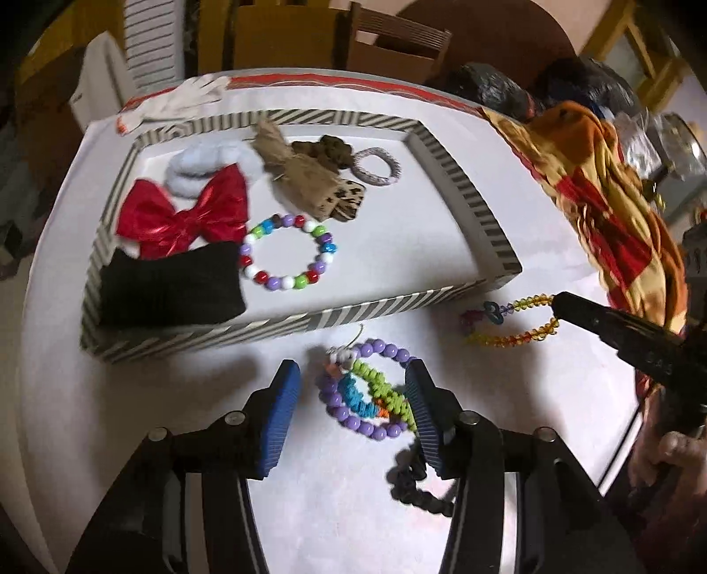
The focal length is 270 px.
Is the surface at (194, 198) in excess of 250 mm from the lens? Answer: no
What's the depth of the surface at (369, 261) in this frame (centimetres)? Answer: 20.8 cm
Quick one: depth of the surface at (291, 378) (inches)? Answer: 4.0 in
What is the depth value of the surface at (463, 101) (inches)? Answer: 19.8 in
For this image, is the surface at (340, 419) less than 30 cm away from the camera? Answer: yes
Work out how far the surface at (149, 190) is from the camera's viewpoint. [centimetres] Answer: 14.2 cm
